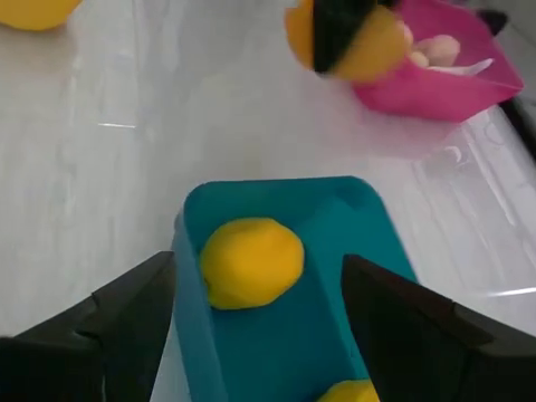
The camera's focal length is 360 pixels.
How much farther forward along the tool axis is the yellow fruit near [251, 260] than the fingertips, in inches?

2.5 in

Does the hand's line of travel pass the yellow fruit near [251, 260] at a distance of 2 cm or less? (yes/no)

no

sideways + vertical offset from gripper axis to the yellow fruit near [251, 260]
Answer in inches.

right by 0.1 in, then down by 1.4 in

